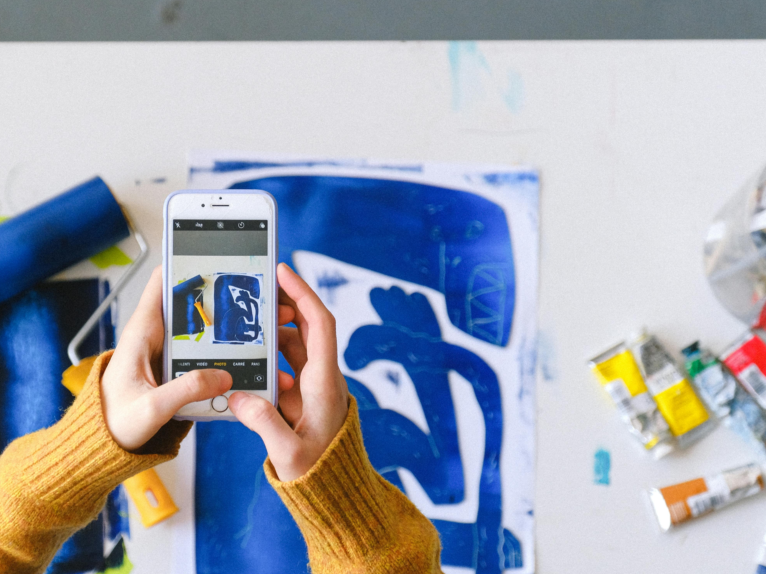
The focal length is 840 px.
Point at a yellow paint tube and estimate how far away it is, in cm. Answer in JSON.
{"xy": [632, 399], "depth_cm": 67.4}
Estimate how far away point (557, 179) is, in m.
0.691
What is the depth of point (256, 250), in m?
0.572
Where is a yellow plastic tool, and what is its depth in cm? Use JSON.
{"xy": [140, 481], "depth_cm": 66.1}
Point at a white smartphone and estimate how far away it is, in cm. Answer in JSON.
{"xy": [219, 291], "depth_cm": 56.7}
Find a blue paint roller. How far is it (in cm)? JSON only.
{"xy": [24, 257], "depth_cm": 65.7}
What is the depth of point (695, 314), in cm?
69.0
